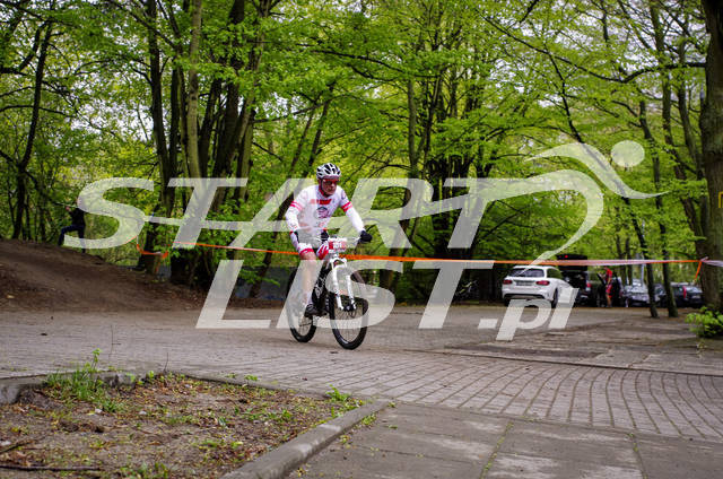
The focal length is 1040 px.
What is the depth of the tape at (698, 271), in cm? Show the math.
Edge pixels: (703, 257), (693, 281)
Real size ≈ 40.3 cm
Apparent size = √((703 − 693)² + (281 − 257)²) = 26 px
Depth = focal length × real size ÷ apparent size = 1040 × 40.3 ÷ 26 = 1612.0 cm
